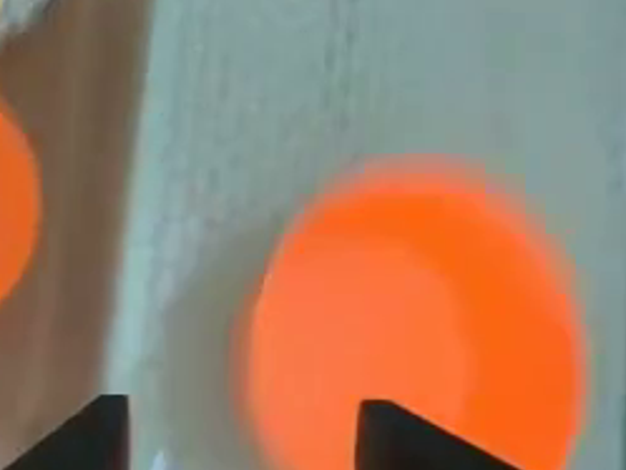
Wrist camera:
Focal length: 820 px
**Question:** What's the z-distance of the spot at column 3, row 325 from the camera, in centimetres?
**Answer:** ~36.1 centimetres.

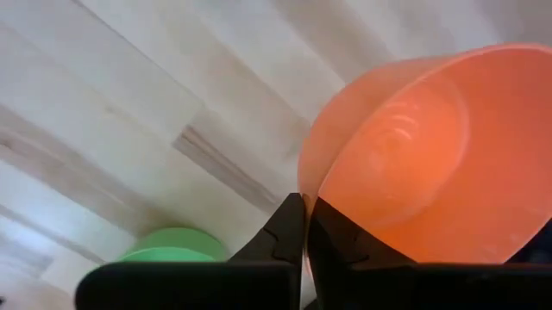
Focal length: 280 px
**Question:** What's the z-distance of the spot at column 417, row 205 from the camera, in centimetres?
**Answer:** ~15.3 centimetres.

